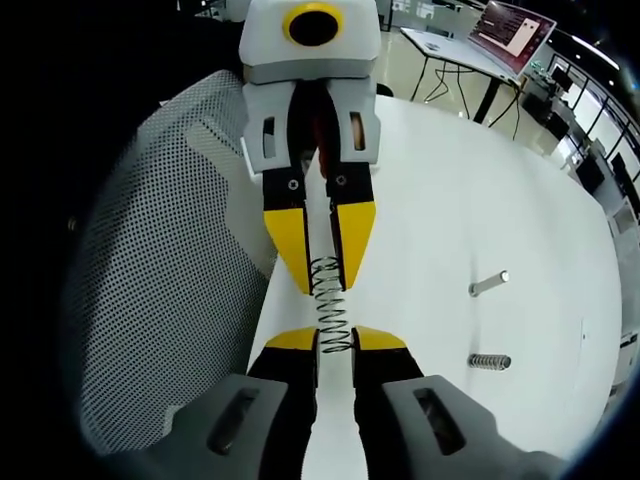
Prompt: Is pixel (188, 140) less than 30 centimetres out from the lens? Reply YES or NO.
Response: YES.

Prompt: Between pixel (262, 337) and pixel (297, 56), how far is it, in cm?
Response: Approximately 22.2 centimetres.

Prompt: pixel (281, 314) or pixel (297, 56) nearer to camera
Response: Pixel (297, 56).

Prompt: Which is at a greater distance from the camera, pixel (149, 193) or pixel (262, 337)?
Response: Pixel (262, 337).

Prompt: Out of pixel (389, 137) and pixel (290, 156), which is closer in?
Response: Pixel (290, 156).

